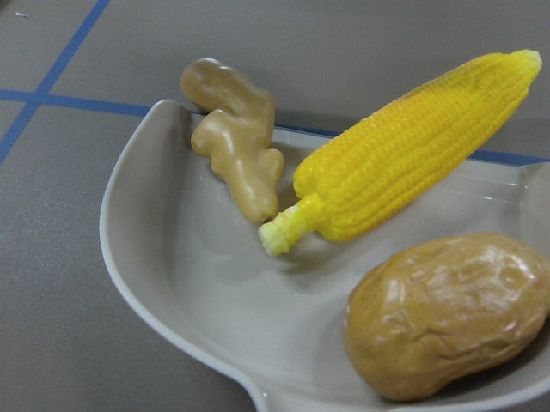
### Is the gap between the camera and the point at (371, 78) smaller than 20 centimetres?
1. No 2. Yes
1

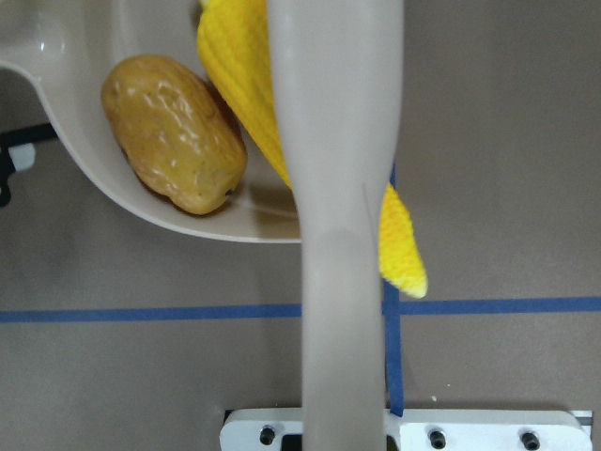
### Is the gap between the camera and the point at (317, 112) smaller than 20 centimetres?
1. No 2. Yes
2

